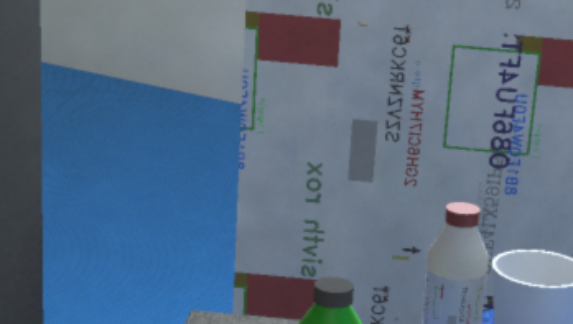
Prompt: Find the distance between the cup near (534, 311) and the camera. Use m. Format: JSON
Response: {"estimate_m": 1.23}

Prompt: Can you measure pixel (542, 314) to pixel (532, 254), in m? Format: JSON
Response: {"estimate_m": 0.08}

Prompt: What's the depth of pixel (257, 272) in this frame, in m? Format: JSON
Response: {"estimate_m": 1.73}

